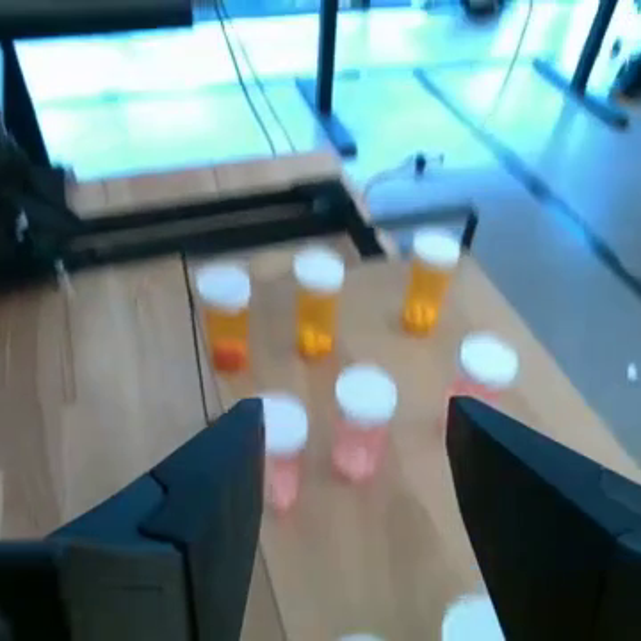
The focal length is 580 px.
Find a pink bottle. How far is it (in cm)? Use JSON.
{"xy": [364, 385], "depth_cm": 24.8}
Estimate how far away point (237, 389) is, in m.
0.32
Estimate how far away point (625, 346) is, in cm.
174.5
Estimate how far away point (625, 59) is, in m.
3.01
